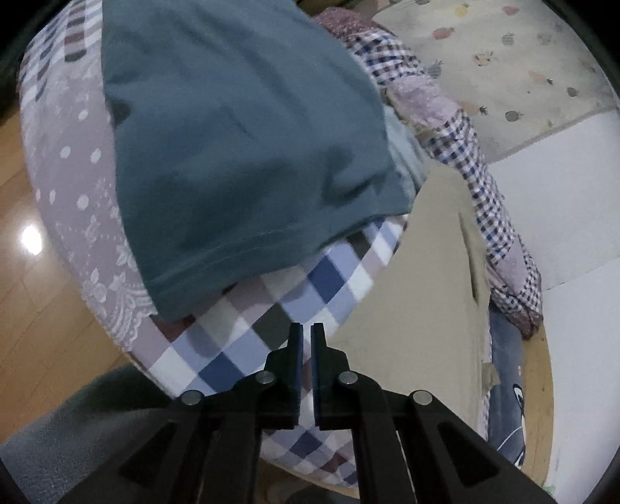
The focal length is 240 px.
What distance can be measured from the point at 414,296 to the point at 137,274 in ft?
0.826

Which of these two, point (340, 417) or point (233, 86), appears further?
point (233, 86)

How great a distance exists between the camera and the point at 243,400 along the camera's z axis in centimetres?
7.0

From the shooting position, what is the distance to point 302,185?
136mm

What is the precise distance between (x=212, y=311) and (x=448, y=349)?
12.65 inches

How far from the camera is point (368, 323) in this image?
0.187 metres

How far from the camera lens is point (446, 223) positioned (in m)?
0.376

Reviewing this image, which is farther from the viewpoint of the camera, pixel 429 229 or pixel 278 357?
pixel 429 229

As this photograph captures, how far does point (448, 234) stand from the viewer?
367 millimetres

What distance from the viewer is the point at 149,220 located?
0.086 meters

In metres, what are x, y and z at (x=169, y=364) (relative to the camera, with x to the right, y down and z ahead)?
(-0.068, 0.048, 0.100)

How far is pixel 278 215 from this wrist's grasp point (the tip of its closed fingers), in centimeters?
6.7

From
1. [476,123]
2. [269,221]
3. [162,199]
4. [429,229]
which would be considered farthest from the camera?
[476,123]

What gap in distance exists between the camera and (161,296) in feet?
0.310

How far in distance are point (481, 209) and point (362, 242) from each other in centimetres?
91.9

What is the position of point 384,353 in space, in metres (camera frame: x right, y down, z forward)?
(0.069, 0.074, 0.192)

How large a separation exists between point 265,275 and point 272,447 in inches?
4.84

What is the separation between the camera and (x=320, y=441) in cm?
16.0

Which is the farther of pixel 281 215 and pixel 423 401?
pixel 281 215

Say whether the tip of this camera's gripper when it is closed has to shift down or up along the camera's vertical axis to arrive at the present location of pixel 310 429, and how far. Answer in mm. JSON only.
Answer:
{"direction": "down", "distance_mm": 91}

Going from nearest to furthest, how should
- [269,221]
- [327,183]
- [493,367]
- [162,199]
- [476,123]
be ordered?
1. [162,199]
2. [269,221]
3. [327,183]
4. [493,367]
5. [476,123]

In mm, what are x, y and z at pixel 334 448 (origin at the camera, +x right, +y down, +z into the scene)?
(27, 161, 168)

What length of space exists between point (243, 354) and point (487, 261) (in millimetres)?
1151

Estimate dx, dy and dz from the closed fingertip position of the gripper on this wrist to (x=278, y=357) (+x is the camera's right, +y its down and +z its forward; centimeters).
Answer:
(-1.1, 0.4, -3.1)

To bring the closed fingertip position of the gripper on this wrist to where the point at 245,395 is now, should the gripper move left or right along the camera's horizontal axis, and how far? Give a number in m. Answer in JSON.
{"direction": "left", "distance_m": 0.020}

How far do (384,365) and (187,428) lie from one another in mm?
175

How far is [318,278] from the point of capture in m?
0.166
